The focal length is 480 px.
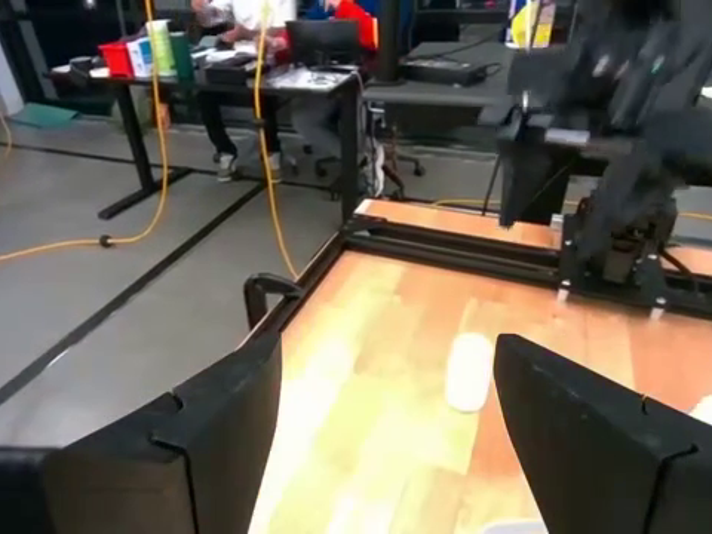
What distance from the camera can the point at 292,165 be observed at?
11.046 feet

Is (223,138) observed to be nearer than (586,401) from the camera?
No

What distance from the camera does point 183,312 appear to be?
2.006 meters

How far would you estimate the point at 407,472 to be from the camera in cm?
42.7

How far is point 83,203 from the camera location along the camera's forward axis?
9.605 feet

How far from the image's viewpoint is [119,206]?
2864mm

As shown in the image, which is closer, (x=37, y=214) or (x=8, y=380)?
(x=8, y=380)

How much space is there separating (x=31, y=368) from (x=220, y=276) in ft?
2.756

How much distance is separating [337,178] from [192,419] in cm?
315.5

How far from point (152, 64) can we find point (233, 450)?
8.602ft

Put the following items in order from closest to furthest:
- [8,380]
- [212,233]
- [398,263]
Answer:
[398,263] < [8,380] < [212,233]

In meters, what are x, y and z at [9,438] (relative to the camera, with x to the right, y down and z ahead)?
(-1.104, 0.545, 1.458)

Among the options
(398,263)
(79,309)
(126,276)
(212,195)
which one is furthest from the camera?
(212,195)

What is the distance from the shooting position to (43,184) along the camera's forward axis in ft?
10.428

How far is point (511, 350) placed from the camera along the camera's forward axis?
99 millimetres

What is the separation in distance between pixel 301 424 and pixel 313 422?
0.012 m

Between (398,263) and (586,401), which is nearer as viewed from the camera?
(586,401)

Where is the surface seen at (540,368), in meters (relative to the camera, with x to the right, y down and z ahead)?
(0.033, 0.018, 0.087)

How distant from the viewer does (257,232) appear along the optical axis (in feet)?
8.530

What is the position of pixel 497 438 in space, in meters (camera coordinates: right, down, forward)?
(0.133, 0.161, 0.456)

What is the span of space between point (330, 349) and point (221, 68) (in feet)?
6.594

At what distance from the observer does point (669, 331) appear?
583 millimetres

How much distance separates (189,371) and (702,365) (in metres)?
1.554
